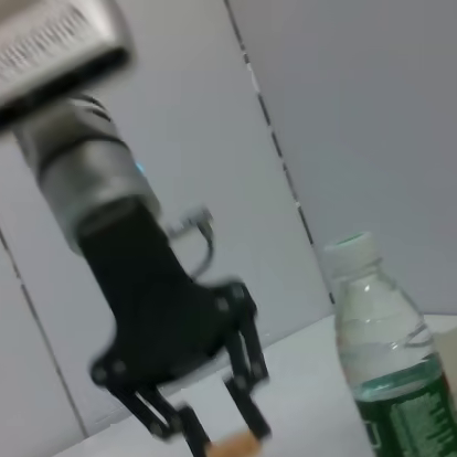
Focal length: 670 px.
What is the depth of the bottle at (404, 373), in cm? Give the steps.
True size ≈ 5.6 cm
Edge pixels: (353, 392), (439, 362)
Apparent size = √((439 − 353)² + (392 − 362)²) = 91 px
Depth = focal length × true size ÷ apparent size = 670 × 5.6 ÷ 91 = 41.2 cm
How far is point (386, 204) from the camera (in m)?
0.827
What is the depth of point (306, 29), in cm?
82.5
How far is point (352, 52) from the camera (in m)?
0.769
